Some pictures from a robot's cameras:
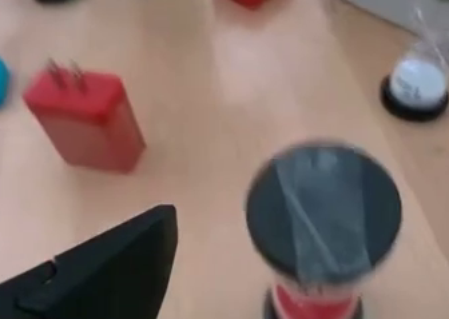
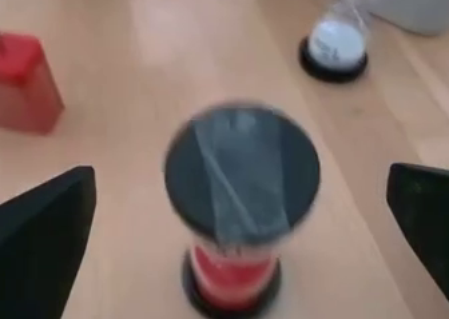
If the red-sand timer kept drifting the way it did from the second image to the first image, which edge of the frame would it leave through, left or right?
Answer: right
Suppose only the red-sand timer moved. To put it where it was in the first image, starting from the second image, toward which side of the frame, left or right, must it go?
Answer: right
